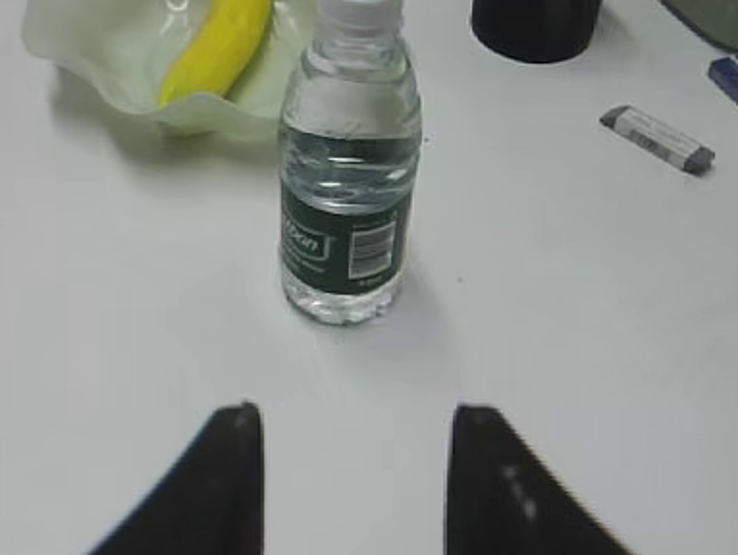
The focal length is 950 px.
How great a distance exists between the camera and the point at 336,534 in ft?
1.24

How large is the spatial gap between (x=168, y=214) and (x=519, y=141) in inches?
7.88

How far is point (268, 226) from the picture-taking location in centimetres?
48.0

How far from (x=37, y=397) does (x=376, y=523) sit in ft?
0.51

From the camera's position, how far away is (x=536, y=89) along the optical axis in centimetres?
56.5

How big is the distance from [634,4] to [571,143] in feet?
0.51

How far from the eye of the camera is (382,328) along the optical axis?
0.44 meters

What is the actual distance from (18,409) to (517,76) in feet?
1.13

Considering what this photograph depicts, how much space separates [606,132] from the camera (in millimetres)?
544

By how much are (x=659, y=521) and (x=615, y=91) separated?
0.28 meters

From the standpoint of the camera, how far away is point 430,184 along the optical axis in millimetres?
507

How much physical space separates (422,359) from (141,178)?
0.18m

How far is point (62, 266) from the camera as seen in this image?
1.490 ft

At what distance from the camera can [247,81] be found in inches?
21.59

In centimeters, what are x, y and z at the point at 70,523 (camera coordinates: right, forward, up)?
(-11.6, 37.2, -9.5)

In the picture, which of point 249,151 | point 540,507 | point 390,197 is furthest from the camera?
point 249,151

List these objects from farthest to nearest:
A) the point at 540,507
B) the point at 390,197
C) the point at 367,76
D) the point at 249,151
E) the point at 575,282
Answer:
the point at 249,151, the point at 575,282, the point at 390,197, the point at 367,76, the point at 540,507

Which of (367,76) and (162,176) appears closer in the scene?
(367,76)

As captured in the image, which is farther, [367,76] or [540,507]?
[367,76]

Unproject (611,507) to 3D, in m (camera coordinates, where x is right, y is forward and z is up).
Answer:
(0.097, 0.392, -0.092)

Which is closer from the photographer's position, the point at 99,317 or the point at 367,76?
the point at 367,76

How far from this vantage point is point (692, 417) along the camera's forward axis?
1.388 feet

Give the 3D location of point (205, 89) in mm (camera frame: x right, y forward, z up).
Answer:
(-89, 508, 102)
